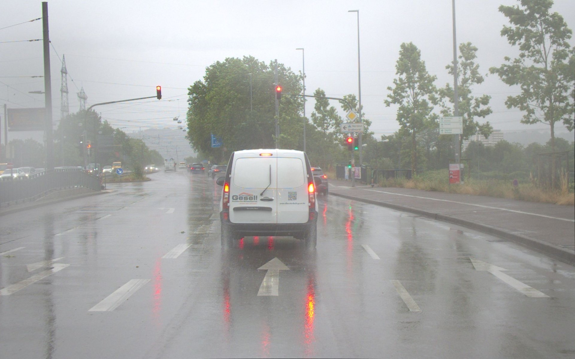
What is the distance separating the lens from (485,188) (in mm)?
40579

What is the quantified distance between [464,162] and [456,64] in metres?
6.96

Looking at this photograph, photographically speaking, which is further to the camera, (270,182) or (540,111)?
(540,111)

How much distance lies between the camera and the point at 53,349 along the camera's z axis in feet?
27.1

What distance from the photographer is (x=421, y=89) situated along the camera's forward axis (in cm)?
6022

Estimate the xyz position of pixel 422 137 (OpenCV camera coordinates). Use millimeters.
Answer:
(8033, -2221, 60085)

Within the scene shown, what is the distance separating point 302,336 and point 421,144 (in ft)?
142

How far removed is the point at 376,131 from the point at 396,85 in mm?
6855

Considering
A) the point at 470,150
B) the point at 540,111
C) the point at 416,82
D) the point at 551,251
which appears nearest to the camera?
the point at 551,251

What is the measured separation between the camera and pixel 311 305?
17.6m

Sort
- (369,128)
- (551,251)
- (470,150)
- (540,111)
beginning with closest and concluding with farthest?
(551,251) → (540,111) → (470,150) → (369,128)

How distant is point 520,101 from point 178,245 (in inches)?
824

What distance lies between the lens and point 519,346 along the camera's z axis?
8.56 meters

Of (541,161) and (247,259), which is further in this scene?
(541,161)

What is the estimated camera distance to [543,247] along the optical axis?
18471 mm

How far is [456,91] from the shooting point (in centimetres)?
4914

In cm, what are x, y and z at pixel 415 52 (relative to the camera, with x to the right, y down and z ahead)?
(771, -724, 6076)

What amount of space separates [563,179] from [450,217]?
338 inches

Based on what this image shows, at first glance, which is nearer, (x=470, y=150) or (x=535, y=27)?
(x=535, y=27)

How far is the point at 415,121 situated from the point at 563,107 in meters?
25.9

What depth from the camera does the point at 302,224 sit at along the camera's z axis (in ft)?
57.9

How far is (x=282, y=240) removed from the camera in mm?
17647

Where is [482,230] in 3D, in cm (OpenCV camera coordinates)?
(440, 121, 2301)
